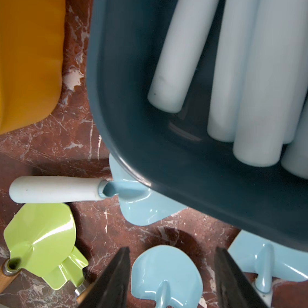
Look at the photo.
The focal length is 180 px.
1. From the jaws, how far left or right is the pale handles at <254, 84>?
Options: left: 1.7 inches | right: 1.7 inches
right: 1.7 inches
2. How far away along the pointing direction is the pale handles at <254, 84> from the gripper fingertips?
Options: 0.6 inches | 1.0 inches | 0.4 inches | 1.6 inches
1.6 inches
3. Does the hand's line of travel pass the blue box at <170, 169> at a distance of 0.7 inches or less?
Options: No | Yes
No
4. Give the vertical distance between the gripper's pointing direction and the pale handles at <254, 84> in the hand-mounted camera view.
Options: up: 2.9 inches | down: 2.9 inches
up: 2.9 inches
